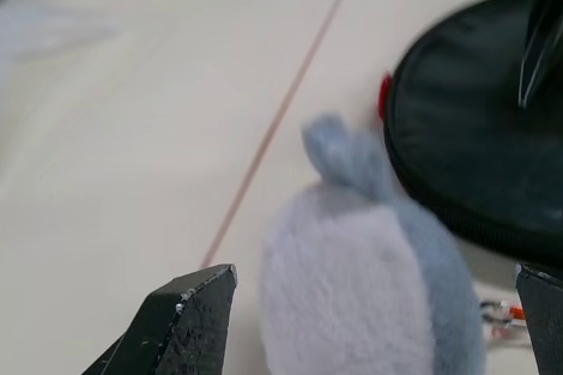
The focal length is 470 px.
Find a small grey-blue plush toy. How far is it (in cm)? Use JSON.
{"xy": [369, 351], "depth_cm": 11.4}
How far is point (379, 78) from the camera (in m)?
0.27
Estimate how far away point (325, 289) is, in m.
0.12
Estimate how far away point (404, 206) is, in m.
0.13
